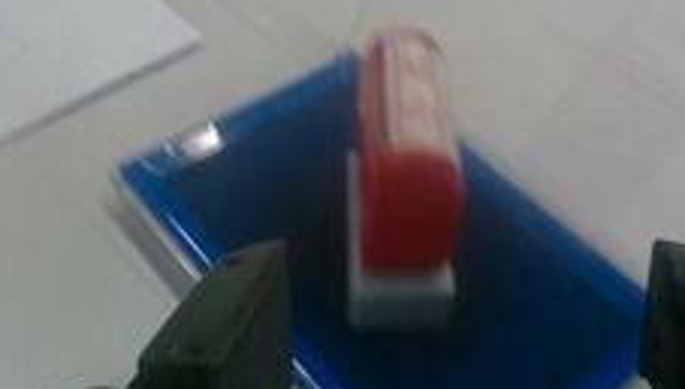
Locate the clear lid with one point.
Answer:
(677, 58)

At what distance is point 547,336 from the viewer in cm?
15.5

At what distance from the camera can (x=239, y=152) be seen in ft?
0.633

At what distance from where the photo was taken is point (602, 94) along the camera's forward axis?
235mm

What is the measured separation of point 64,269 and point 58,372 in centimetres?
3.1

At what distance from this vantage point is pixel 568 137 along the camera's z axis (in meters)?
0.221

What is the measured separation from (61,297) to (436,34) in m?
0.160

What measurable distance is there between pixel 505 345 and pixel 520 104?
0.349 ft

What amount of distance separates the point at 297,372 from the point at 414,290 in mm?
33

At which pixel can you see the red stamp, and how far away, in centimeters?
[408,149], 13.6 centimeters

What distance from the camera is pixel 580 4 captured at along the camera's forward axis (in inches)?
10.67

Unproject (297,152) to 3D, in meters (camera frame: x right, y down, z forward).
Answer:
(-0.012, -0.012, 0.194)

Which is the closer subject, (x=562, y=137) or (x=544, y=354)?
(x=544, y=354)

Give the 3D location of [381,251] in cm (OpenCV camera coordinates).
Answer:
(0.9, 1.3, 14.8)

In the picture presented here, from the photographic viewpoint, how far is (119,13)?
25.6 cm

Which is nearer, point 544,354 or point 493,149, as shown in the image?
point 544,354

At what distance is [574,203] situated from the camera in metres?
0.203

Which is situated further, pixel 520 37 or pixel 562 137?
pixel 520 37

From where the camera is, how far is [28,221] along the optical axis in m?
0.196
